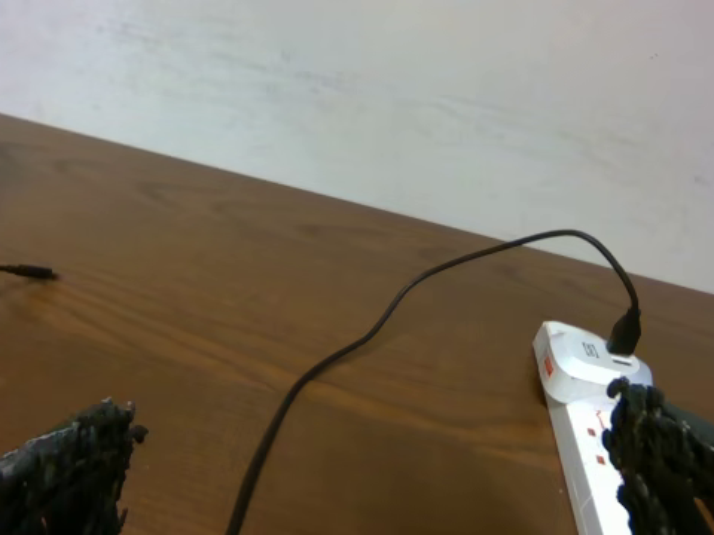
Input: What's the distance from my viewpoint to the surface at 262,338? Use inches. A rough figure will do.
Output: 14in
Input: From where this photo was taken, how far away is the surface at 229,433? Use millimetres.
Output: 291mm
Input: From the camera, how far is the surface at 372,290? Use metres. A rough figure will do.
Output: 0.45m
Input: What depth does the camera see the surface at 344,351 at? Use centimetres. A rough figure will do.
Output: 37cm
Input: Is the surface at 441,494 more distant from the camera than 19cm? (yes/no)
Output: yes
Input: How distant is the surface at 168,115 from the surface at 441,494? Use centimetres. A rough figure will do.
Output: 54cm
